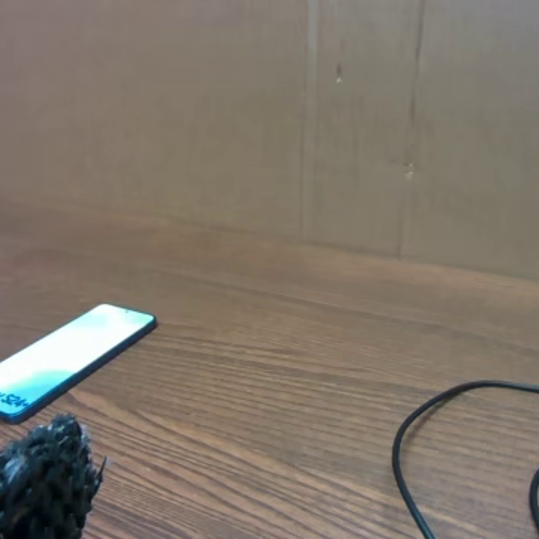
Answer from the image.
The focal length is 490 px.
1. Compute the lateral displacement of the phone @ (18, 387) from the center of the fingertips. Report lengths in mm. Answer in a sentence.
The side offset from the fingertips to the phone @ (18, 387) works out to 262 millimeters left.
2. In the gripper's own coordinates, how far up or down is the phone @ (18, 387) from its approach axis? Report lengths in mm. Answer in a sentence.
The up/down move of the end effector in its own frame that lines it up with the phone @ (18, 387) is 180 millimeters down.
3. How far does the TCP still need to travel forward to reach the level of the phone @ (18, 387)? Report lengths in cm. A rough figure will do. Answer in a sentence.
The forward offset of the phone @ (18, 387) from the gripper's fingertips along the gripper's pointing direction is 24 centimeters.
